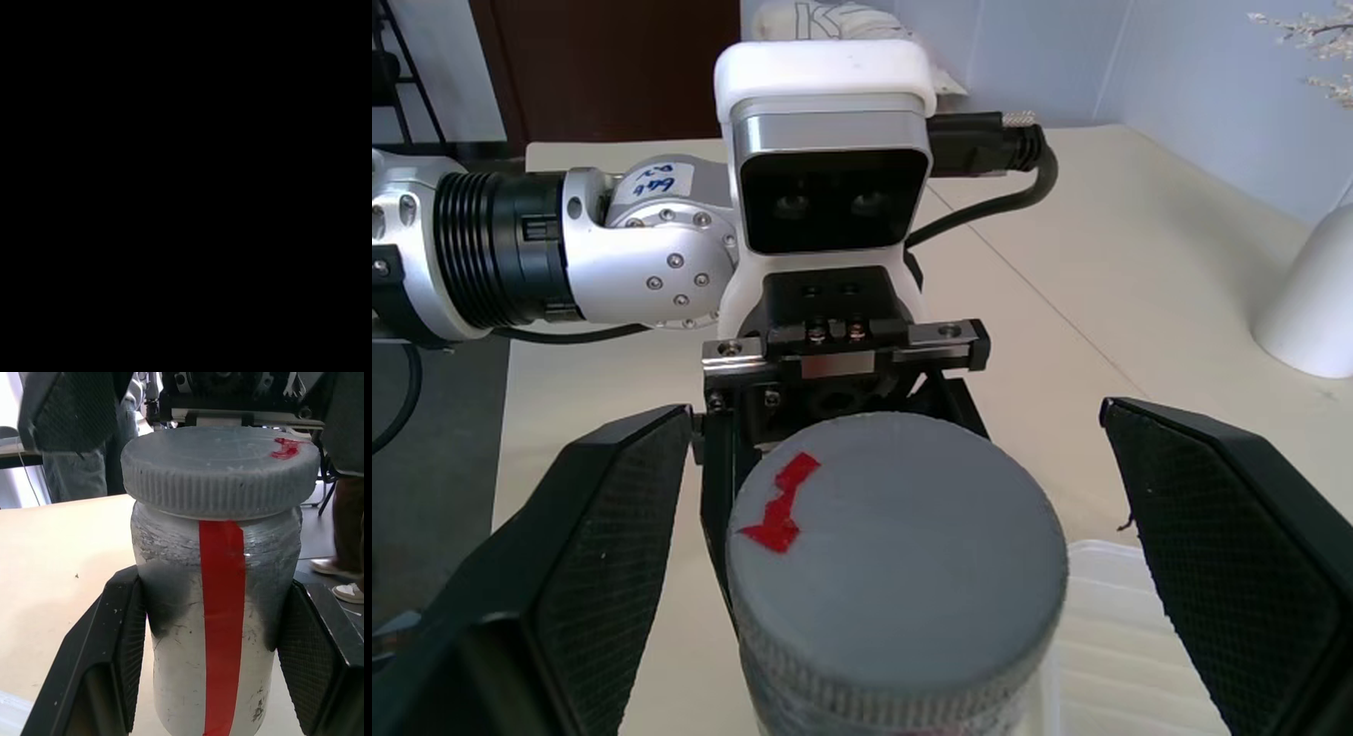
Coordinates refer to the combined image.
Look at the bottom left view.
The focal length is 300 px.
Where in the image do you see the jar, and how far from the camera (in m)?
[219,608], 0.070 m

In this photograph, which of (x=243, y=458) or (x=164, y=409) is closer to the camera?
(x=243, y=458)

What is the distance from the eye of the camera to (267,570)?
0.221 ft

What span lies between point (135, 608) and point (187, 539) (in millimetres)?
24

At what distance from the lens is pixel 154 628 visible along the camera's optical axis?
0.087 m

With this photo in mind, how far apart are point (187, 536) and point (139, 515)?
0.015 m

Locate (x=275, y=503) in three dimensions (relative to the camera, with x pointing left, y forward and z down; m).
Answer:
(-0.019, 0.060, -0.010)

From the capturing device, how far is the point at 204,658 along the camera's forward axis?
79 millimetres

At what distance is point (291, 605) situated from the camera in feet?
0.259

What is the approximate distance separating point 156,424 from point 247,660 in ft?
0.323

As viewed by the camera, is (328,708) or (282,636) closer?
(328,708)

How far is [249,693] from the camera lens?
0.287 feet

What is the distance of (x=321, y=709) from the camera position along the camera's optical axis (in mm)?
63

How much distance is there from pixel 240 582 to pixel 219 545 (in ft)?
0.034

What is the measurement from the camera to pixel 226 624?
0.072 m

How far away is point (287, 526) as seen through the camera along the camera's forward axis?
67 mm

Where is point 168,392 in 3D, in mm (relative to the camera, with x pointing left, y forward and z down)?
(5, 119, -65)
